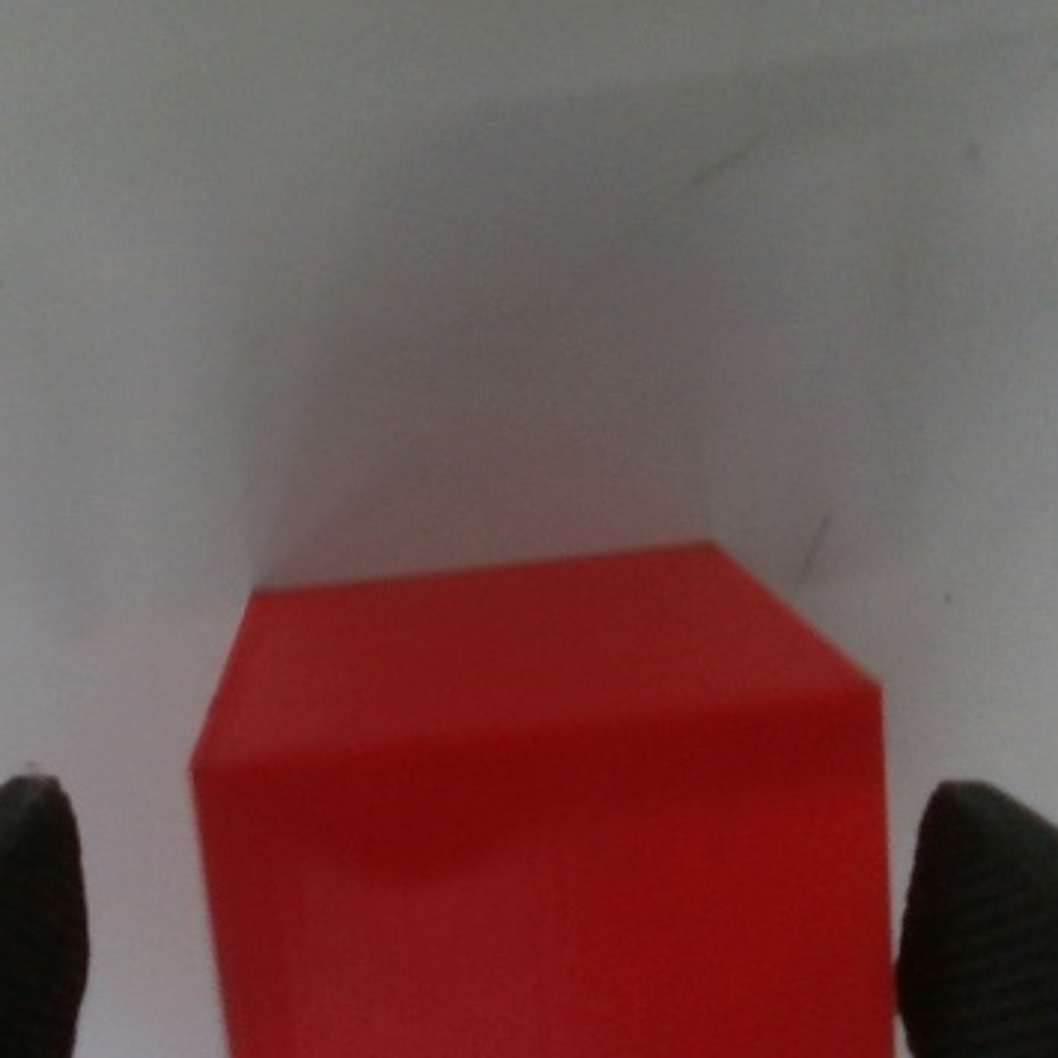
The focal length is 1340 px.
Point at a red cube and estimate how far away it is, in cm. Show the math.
Pixel: (543, 806)
Edge pixels: (195, 807), (883, 807)
Span in the image = 883 − 195 = 688 px
True span ≈ 5.4 cm
Depth = focal length × true span ÷ span in the image = 1340 × 5.4 ÷ 688 = 10.5 cm
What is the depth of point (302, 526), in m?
0.14
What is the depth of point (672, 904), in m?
0.10
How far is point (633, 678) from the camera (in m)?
0.11
